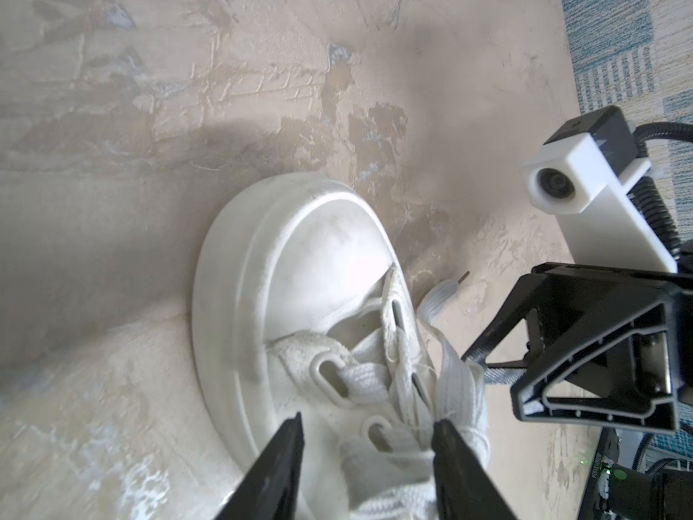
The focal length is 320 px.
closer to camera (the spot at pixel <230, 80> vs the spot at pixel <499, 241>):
the spot at pixel <230, 80>
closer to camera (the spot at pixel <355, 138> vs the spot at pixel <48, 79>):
the spot at pixel <48, 79>
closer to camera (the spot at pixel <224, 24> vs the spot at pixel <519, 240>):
the spot at pixel <224, 24>
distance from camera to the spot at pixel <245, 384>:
0.116m
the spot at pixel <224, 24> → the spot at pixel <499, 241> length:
0.279m
